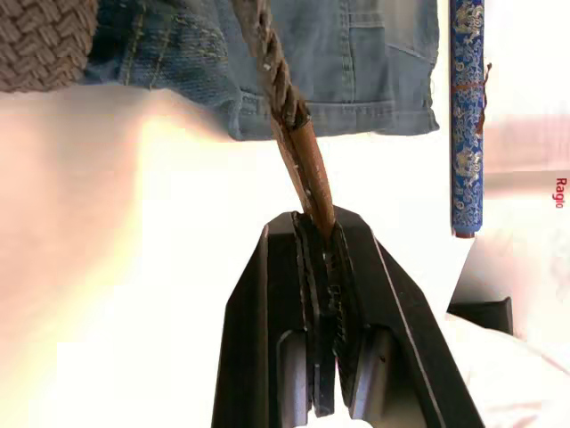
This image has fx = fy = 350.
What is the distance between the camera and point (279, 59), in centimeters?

6.7 cm.

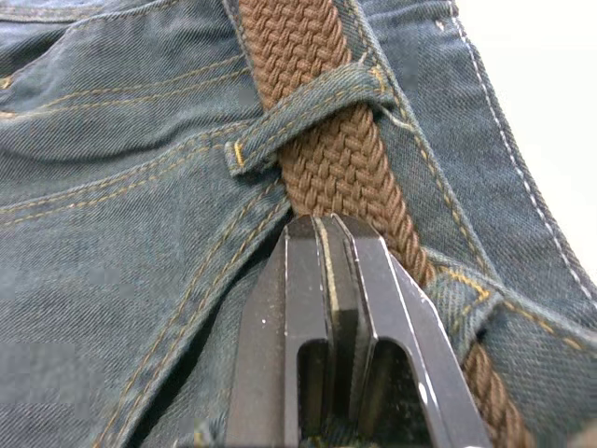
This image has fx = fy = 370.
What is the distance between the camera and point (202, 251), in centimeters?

10.0 cm.

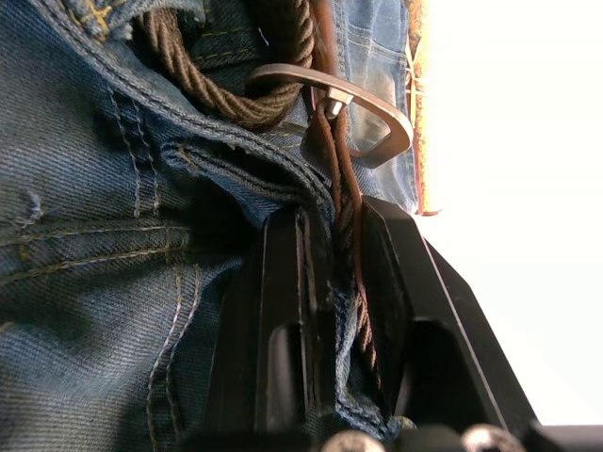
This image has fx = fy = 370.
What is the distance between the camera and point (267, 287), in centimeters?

6.4 cm.

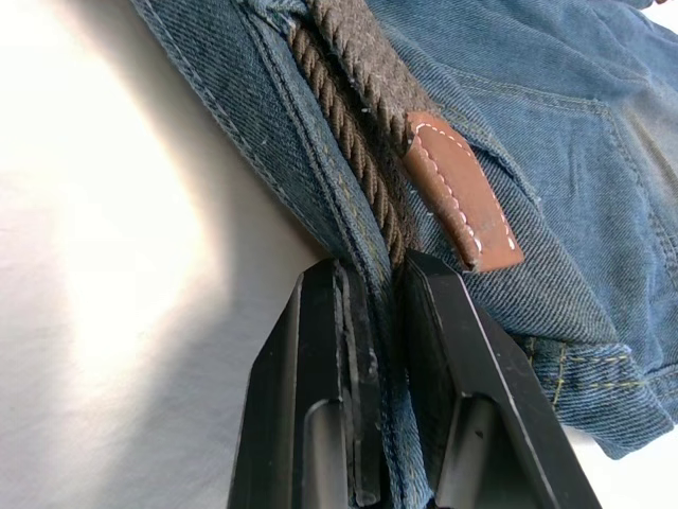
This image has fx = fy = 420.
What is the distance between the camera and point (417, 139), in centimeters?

8.6 cm.

